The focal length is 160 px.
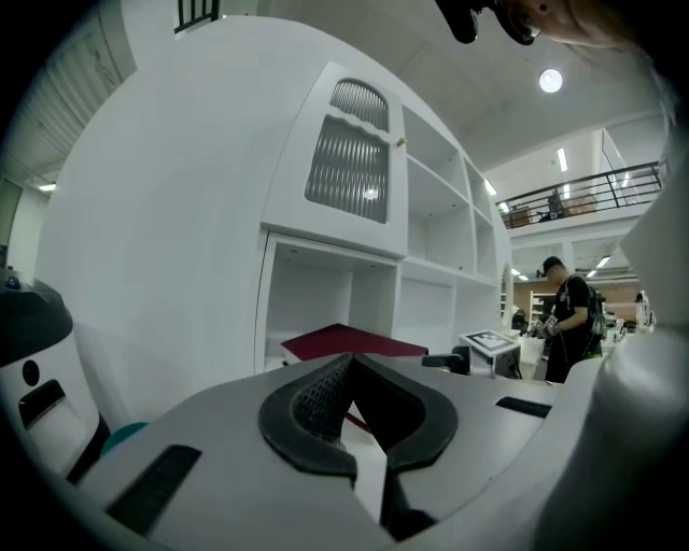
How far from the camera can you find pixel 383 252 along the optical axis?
1.068ft

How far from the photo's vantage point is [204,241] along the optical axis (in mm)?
233

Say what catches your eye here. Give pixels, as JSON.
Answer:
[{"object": "person", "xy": [565, 319]}, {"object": "book", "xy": [350, 342]}]

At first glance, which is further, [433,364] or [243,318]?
[243,318]

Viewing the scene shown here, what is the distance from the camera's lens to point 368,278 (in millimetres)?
455

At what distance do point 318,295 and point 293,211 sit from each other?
1.003ft

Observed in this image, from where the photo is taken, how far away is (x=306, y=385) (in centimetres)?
6.5

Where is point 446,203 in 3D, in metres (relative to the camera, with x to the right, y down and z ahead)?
(0.411, -0.296, 0.587)

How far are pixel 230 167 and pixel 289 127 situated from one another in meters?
0.14

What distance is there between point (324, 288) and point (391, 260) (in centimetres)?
24.8

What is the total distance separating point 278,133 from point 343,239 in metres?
0.25

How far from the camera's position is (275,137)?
23.9cm

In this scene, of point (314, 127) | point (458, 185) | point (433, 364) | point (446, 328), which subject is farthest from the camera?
point (446, 328)

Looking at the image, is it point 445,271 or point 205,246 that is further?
point 445,271

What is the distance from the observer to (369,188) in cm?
32.1

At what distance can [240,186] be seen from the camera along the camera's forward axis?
234mm

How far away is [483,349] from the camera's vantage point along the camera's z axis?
0.505 feet

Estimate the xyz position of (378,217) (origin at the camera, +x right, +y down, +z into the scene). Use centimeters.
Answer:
(6.4, -11.8, 32.4)
